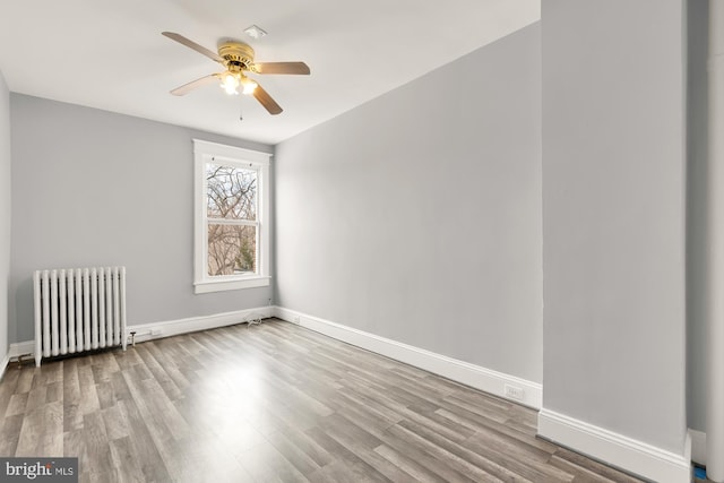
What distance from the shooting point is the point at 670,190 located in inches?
64.2

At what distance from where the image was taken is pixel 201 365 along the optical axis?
324 centimetres

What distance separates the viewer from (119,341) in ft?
12.2

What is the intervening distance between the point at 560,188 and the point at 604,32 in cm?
86

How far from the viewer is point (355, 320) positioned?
151 inches

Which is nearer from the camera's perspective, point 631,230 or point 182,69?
point 631,230

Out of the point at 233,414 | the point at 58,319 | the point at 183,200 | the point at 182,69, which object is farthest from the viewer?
the point at 183,200

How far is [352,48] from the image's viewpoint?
8.50ft

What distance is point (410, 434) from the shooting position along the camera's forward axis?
6.77ft

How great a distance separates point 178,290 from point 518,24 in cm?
459

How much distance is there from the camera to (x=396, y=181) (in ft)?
11.0

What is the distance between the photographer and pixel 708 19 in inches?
66.4

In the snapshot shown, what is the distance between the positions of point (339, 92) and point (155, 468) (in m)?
3.29

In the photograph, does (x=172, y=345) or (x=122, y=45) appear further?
(x=172, y=345)

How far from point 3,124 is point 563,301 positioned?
4837 millimetres

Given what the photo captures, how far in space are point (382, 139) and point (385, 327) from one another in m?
1.97

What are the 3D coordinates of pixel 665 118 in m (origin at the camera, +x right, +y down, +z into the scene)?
(1.50, -0.61, 1.64)

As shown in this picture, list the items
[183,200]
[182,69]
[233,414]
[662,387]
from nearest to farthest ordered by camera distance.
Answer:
[662,387]
[233,414]
[182,69]
[183,200]

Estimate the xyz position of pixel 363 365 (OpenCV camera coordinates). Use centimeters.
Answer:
(2, 120, 321)

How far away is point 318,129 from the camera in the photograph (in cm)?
439

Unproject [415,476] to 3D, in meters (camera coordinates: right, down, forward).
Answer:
(0.27, 1.20, 1.69)

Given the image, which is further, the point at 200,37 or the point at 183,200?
the point at 183,200

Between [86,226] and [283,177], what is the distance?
2.46 meters
